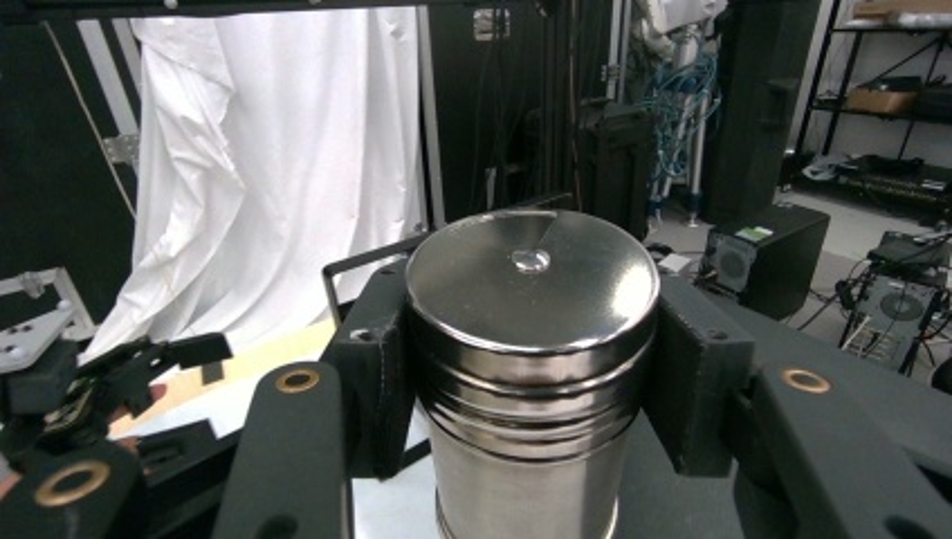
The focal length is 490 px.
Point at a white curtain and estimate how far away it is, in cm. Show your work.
Location: (270, 158)
Endpoints: (139, 186), (418, 178)
Apparent size = sqrt((418 - 139)^2 + (186 - 178)^2) = 279 px
True size ≈ 88.3 cm
Depth = focal length * true size / apparent size = 490 * 88.3 / 279 = 155.1 cm
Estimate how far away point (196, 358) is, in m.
0.373
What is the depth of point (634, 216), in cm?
215.3
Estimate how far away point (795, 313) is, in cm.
170.5
